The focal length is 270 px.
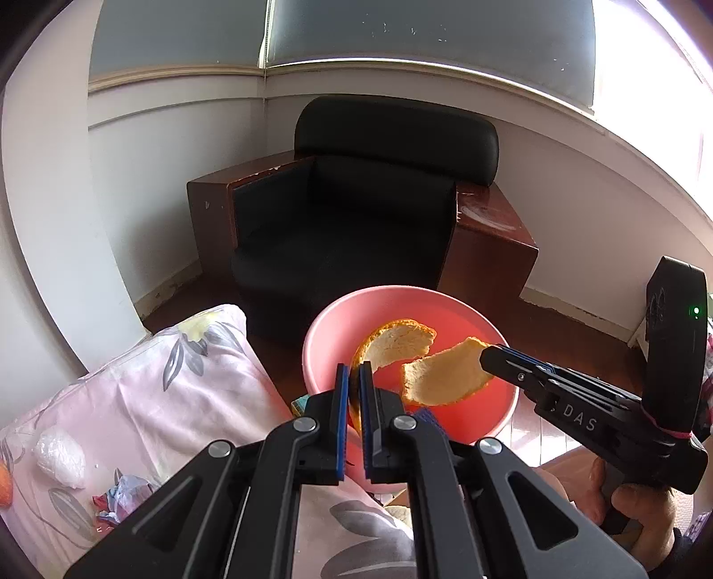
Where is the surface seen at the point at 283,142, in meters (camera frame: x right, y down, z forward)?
(-0.382, -0.862, 1.265)

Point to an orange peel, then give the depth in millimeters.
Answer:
(401,341), 150 millimeters

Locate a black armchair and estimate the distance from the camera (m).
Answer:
(357, 223), 0.896 m

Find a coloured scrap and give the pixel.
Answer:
(120, 492)

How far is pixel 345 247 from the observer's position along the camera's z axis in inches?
29.66

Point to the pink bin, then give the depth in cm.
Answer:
(321, 330), 28.5 cm

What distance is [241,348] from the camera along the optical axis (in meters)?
0.292

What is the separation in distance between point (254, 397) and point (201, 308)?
93.7 cm

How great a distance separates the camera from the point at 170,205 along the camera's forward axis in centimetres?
90.9

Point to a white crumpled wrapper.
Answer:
(60, 454)

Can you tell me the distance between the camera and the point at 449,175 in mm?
863

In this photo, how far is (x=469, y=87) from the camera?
76.4 centimetres

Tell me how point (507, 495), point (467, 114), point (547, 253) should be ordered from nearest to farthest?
point (507, 495) < point (467, 114) < point (547, 253)

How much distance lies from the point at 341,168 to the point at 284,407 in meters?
0.919

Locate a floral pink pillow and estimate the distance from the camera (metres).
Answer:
(147, 392), 0.220 metres

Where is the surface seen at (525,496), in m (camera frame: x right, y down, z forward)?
(0.043, 0.049, 0.046)

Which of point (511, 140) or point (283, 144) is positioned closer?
point (511, 140)

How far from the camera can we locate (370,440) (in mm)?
75

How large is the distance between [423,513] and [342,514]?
0.166 meters

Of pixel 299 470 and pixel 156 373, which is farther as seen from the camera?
pixel 156 373

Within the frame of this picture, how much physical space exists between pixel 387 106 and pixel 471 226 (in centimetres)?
72.4

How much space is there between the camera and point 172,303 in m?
1.008

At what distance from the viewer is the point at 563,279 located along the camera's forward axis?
1089 millimetres
